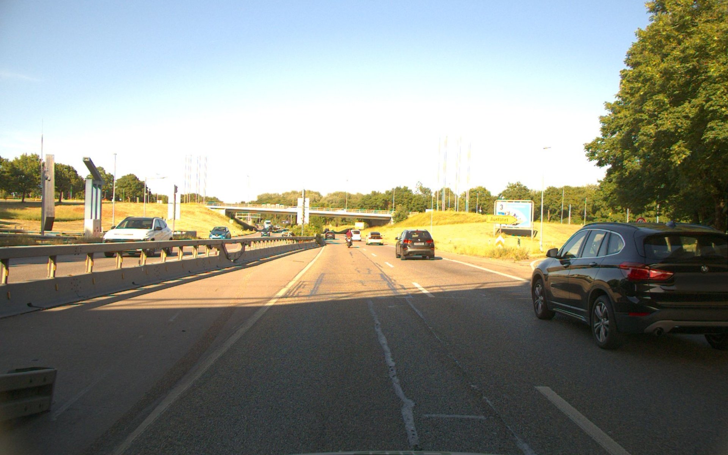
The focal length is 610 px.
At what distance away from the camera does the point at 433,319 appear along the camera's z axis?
10.5 meters

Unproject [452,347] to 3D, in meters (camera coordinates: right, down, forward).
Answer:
(1.07, 1.55, 8.00)

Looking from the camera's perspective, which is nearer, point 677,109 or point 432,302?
point 432,302

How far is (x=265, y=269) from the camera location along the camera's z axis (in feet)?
70.8

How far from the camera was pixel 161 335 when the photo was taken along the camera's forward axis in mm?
8333

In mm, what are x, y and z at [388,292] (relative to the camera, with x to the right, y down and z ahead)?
(472, 1615, 15197)

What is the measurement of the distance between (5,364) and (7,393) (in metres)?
2.35

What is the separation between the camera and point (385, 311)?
451 inches

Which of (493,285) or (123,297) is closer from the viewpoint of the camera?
(123,297)

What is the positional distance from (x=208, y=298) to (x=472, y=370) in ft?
23.9

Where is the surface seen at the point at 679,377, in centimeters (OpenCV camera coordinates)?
(328, 155, 649)

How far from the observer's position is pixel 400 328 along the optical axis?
9.70 metres

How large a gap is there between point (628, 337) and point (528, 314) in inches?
156

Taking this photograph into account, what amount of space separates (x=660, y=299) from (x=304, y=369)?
3.95m

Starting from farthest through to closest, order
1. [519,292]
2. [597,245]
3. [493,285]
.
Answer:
1. [493,285]
2. [519,292]
3. [597,245]

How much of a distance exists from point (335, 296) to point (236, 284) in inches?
121

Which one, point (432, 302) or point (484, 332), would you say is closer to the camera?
point (484, 332)

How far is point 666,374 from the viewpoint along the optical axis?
660 cm

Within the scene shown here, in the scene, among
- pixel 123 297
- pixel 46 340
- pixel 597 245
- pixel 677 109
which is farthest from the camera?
pixel 677 109

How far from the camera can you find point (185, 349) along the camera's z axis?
24.8ft

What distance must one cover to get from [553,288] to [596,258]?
1250mm

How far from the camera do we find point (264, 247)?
102ft

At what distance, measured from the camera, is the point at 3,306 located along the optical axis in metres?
8.79
